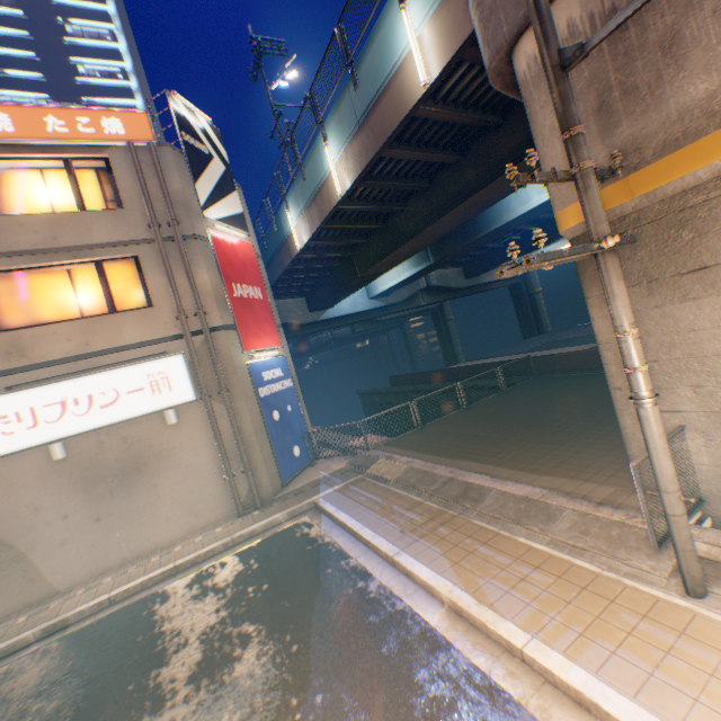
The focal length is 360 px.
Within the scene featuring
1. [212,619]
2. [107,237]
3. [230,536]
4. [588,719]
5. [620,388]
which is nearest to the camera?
[588,719]

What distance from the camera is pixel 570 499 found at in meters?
6.36

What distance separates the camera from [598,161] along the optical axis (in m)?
5.31

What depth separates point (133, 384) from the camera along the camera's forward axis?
10.1 m

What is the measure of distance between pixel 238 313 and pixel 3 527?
808 centimetres

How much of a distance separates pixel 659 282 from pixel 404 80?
7796 millimetres

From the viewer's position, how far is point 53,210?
34.0 ft

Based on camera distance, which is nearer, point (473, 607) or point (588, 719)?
point (588, 719)

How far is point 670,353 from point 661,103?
329 cm

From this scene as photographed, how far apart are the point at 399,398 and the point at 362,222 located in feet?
52.8

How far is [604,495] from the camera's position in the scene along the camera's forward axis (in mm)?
6312

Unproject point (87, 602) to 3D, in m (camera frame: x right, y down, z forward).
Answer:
(-6.25, 5.53, 8.25)

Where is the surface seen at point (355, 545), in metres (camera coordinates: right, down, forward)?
(-0.11, 3.98, 7.73)

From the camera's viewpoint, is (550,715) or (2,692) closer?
(550,715)

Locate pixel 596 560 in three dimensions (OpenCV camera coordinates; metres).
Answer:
(3.33, 2.82, 5.09)

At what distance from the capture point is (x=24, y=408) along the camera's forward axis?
901 cm

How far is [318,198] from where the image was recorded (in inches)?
575

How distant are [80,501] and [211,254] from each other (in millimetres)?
8026

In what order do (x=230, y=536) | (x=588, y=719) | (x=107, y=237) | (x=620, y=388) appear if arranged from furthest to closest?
(x=107, y=237) → (x=230, y=536) → (x=620, y=388) → (x=588, y=719)

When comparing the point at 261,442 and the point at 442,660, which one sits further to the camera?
the point at 261,442

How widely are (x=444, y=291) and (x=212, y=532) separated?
30583 millimetres

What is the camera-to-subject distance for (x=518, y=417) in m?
12.1

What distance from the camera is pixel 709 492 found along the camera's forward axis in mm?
5246
